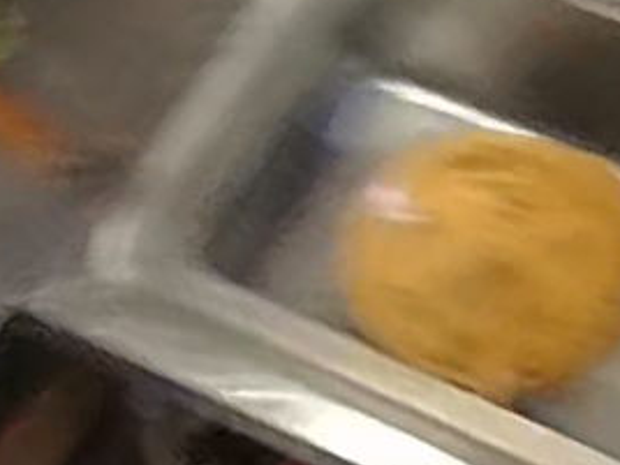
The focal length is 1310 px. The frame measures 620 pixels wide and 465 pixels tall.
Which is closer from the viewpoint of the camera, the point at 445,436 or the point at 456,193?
the point at 445,436

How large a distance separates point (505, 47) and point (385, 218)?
180 mm

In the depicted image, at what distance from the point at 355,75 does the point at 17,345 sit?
0.355 m

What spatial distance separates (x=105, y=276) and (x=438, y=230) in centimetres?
25.5

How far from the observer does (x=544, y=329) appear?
91.6 centimetres

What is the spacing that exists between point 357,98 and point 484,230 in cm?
15.3

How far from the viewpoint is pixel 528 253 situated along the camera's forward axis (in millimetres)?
924

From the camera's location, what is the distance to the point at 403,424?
769 millimetres

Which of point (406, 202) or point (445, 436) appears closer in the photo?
point (445, 436)

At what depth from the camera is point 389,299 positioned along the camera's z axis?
91.1 centimetres

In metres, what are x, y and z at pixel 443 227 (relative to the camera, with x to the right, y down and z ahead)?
(0.094, -0.003, 0.926)

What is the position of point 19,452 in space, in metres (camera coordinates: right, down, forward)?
(-0.244, 0.186, 1.127)

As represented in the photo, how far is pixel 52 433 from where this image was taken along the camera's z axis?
112.9cm

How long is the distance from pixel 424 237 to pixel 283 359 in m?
0.195

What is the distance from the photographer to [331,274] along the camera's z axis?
35.72 inches

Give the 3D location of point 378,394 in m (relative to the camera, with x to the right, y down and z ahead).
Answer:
(0.040, 0.095, 0.771)

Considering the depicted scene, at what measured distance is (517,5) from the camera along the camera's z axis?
0.951 meters

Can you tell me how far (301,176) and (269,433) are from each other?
21.1 cm

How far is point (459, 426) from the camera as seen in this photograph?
0.775m

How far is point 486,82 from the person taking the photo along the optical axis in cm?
103.0
